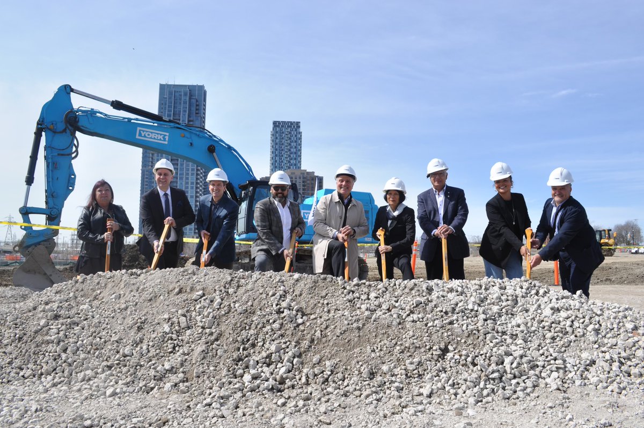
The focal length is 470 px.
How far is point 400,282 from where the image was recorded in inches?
166

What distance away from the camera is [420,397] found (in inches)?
121

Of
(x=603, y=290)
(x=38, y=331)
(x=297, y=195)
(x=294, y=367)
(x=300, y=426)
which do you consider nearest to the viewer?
(x=300, y=426)

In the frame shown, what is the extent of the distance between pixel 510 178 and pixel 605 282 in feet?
36.3

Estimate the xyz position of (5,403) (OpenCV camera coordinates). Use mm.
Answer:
(-2080, 1244, 3080)

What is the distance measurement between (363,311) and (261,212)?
1827mm

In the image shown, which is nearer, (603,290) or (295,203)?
(295,203)

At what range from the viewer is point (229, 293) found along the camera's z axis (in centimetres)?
407

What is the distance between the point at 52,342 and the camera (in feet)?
12.6

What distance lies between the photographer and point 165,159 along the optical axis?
18.5 feet

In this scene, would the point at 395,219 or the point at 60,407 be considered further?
the point at 395,219

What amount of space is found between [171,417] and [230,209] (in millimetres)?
2888

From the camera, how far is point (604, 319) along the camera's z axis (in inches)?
148

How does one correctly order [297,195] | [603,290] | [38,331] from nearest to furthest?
1. [38,331]
2. [297,195]
3. [603,290]

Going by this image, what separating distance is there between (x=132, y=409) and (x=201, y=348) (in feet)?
2.18

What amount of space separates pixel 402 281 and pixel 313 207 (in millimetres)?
5959

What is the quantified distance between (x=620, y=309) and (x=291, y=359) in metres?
2.86

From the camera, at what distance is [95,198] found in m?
5.70

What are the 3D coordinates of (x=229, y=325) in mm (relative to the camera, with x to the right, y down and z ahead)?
(-728, 879, 3711)

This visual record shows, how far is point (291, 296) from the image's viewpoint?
13.1 feet

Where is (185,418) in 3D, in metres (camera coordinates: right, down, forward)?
(-0.82, 1.23, 2.83)

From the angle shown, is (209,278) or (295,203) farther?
(295,203)

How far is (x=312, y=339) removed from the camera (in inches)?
140
